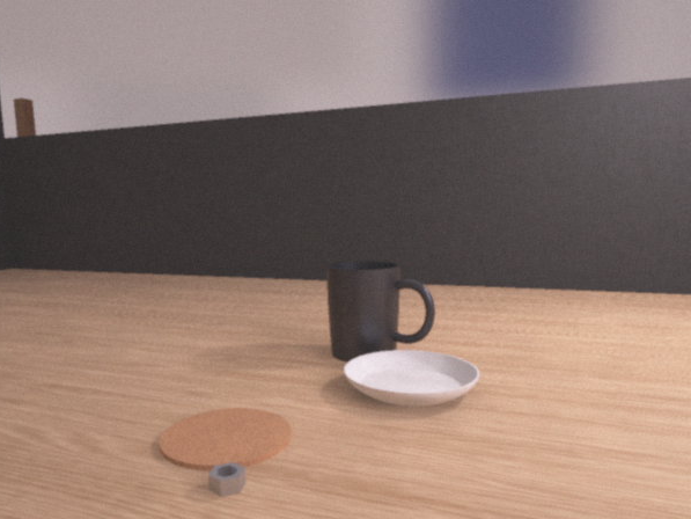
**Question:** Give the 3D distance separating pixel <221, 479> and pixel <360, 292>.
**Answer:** About 26.7 centimeters.

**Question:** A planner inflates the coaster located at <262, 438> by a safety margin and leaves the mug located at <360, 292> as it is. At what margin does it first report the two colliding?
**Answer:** About 15.1 centimeters.

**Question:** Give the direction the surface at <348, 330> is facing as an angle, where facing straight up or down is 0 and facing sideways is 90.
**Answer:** About 87°.

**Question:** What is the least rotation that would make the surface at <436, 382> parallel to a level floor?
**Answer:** About 0°.

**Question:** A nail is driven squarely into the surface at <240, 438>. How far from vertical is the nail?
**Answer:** About 0°.

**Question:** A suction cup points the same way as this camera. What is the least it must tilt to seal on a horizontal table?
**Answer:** About 84°.

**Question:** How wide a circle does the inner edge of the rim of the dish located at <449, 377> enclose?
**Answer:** About 11.5 centimeters.

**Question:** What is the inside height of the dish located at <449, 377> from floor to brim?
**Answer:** About 1.5 centimeters.

